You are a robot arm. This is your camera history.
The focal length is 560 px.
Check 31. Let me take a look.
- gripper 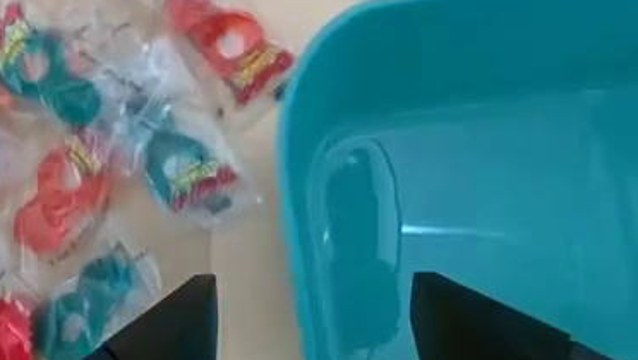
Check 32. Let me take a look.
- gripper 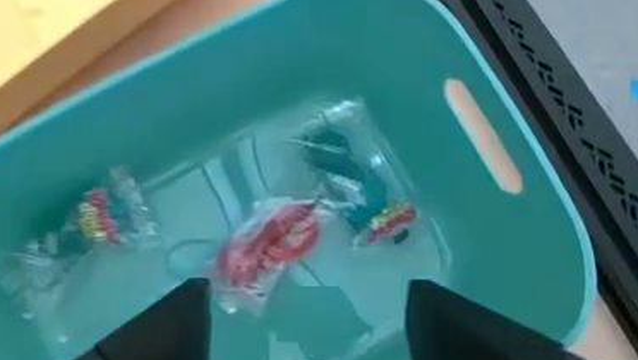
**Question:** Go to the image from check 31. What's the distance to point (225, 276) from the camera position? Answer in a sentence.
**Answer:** In camera coordinates, point (225, 276) has a depth of 207 millimeters.

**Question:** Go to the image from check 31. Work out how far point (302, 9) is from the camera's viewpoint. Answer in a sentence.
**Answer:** Seen from the camera, point (302, 9) lies at a depth of 227 millimeters.

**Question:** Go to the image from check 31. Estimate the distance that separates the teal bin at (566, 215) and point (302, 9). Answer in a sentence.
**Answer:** The teal bin at (566, 215) and point (302, 9) are 135 millimeters apart.

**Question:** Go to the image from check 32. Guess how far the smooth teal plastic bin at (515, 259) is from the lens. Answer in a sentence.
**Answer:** The image puts the smooth teal plastic bin at (515, 259) at a depth of 209 millimeters.

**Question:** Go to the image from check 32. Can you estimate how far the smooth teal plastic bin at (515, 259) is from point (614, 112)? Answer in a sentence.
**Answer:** From point (614, 112) to the smooth teal plastic bin at (515, 259) it is 1204 millimeters.

